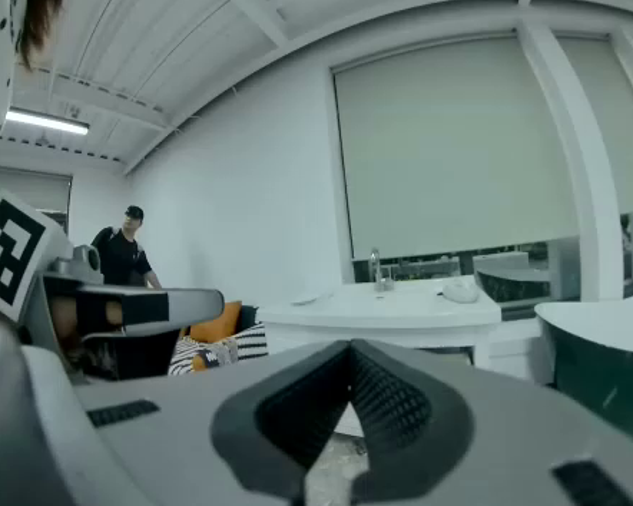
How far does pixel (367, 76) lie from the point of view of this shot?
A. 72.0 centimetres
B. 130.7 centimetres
B. 130.7 centimetres

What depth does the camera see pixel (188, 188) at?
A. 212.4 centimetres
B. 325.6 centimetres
A. 212.4 centimetres

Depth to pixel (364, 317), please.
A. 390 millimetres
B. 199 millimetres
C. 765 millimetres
C. 765 millimetres

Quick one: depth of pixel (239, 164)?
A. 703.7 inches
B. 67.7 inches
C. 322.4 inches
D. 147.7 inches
B. 67.7 inches

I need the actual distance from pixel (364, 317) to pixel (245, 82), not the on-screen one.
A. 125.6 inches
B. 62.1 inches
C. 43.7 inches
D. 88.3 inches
D. 88.3 inches

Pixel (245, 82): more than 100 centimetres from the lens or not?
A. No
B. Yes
B. Yes

